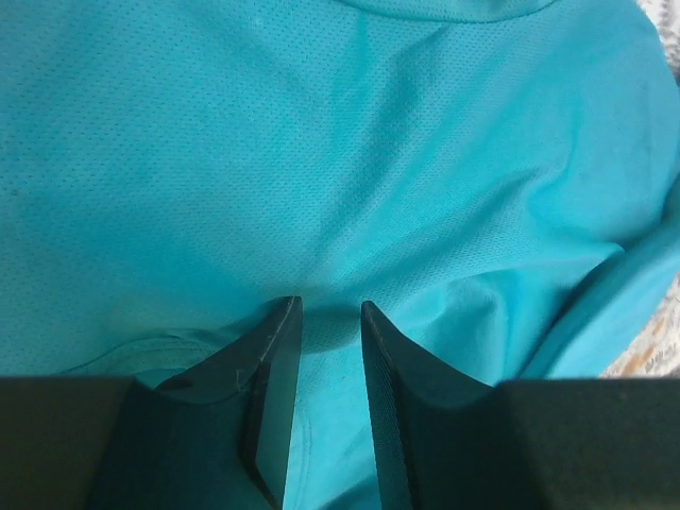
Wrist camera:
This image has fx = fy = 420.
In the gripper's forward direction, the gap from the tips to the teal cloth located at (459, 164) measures 5.6 centimeters.
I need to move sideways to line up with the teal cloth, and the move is 5.3 centimeters right.
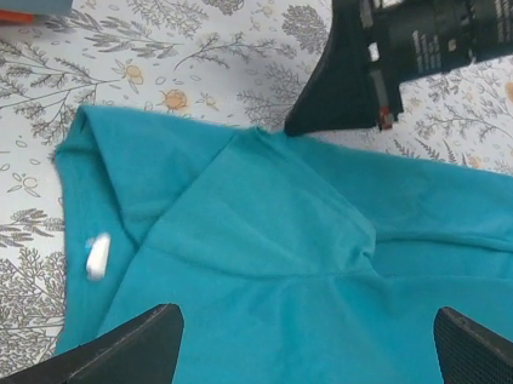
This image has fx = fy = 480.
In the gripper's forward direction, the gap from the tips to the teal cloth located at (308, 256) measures 15.8 centimeters.
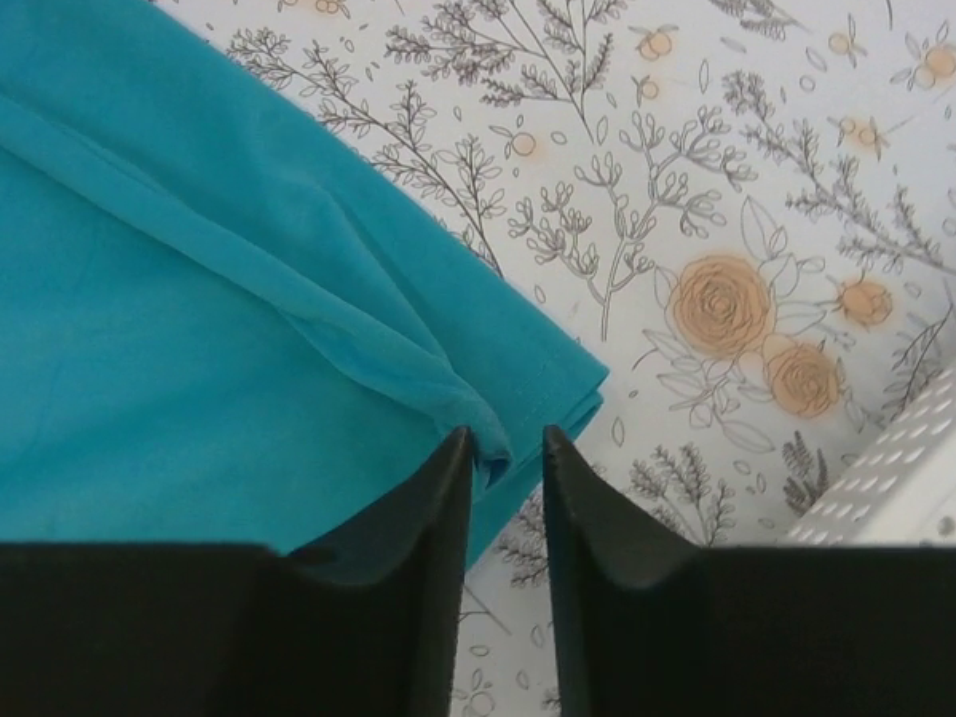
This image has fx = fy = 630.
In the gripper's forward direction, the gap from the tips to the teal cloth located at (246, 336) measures 6.4 centimeters.
